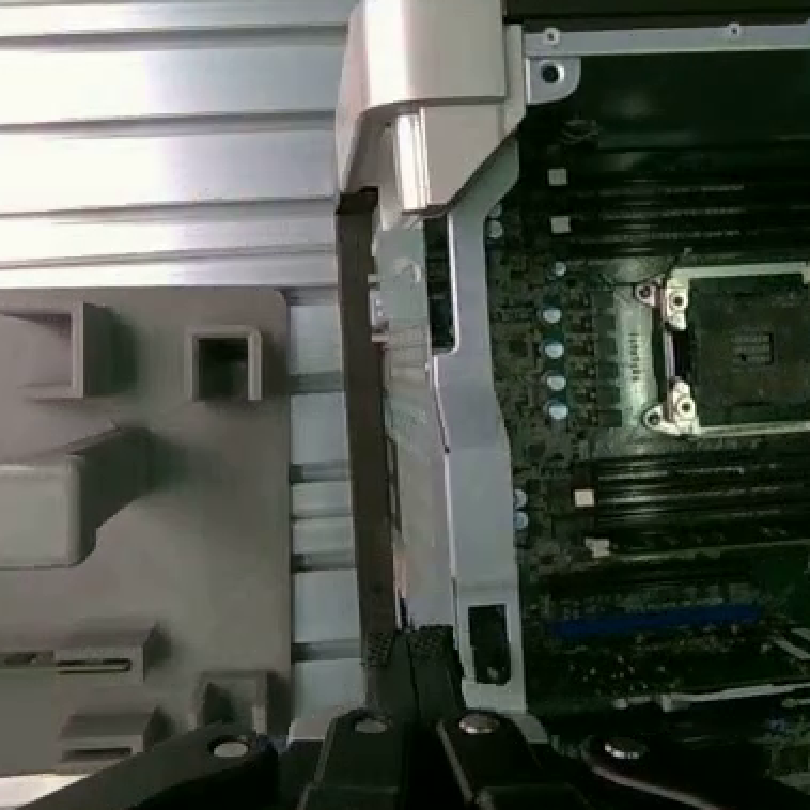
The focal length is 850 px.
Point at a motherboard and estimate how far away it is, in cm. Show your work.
Location: (770, 377)
Opposite edges: (764, 150), (764, 753)
Span in the image = 753 - 150 = 603 px
Real span: about 26.5 cm
Depth = focal length * real span / span in the image = 850 * 26.5 / 603 = 37.4 cm
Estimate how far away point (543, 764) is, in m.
0.10
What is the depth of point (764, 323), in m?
0.37
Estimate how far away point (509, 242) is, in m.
0.37
